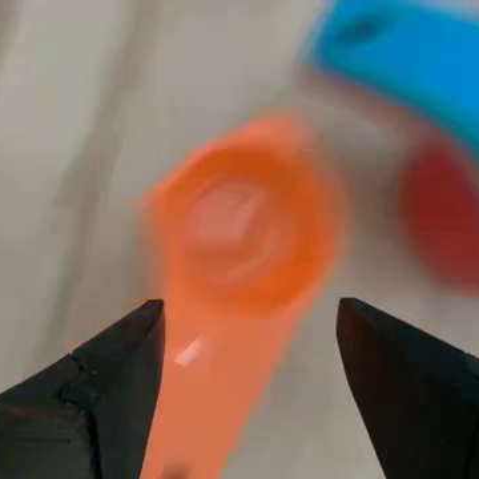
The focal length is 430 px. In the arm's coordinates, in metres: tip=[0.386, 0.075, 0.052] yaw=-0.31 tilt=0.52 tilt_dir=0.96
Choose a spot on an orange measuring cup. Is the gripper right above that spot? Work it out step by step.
Orange measuring cup: at (246, 217)
Spot straight below the gripper: (226, 312)
Gap right in the image ≈ 0.011 m
Gap up in the image ≈ 0.034 m
Image right, in the arm's axes = (cos(yaw), sin(yaw)) = (cos(-0.31), sin(-0.31)) = (0.952, -0.305)
Image up, in the arm's axes = (-sin(yaw), cos(yaw)) = (0.305, 0.952)
Move = gap right × image right + gap up × image up = 0.011 × (0.952, -0.305) + 0.034 × (0.305, 0.952) = (0.021, 0.029) m
New position = tip + move = (0.386, 0.075) + (0.021, 0.029) = (0.407, 0.104) m
Distance to move = √(0.021² + 0.029²) = 0.036 m
Lined up (within 0.02 m)? 0.036 ≥ 0.02, so no
